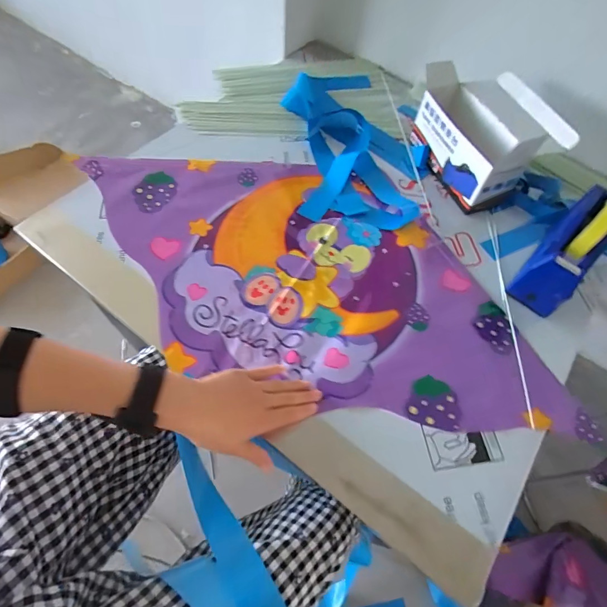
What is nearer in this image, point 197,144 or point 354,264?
point 354,264

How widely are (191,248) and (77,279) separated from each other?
17.1 cm

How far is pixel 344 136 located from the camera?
2.505 ft

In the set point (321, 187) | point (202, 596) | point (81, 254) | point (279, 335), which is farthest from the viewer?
point (321, 187)

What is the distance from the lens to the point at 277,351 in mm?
510

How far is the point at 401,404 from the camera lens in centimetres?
48.1

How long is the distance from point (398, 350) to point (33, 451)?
43.9 cm

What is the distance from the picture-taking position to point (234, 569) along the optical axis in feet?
1.299

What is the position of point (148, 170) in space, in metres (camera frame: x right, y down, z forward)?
(-0.272, -0.233, 0.654)

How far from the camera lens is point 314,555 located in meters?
0.422

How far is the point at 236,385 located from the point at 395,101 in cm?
75.1

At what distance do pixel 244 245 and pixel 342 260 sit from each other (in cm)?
16.4

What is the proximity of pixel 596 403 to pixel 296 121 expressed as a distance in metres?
1.177

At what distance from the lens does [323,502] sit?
0.478m

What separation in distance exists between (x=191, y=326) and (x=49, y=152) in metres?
1.140

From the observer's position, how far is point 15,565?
1.066 feet

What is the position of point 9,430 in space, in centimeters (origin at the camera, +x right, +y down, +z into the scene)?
(-32.4, 14.1, 41.1)

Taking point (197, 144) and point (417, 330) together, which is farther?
point (197, 144)

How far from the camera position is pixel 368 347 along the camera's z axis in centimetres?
51.4

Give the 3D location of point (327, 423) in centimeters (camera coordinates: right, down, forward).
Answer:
(3.0, 15.0, 46.6)

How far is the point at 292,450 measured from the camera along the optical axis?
45.4 centimetres

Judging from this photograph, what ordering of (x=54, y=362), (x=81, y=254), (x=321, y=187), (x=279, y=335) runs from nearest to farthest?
(x=54, y=362) → (x=279, y=335) → (x=81, y=254) → (x=321, y=187)

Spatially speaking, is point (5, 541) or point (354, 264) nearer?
point (5, 541)
